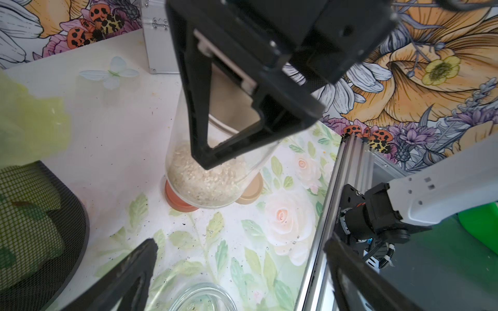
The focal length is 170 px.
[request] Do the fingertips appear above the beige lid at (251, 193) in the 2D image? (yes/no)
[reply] no
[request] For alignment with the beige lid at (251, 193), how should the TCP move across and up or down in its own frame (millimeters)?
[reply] 17 millimetres to the right and 148 millimetres down
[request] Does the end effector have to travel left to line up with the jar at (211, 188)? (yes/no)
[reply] yes
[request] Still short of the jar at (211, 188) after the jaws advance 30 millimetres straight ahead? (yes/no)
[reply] yes
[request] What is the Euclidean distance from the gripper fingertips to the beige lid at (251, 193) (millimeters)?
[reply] 266 millimetres
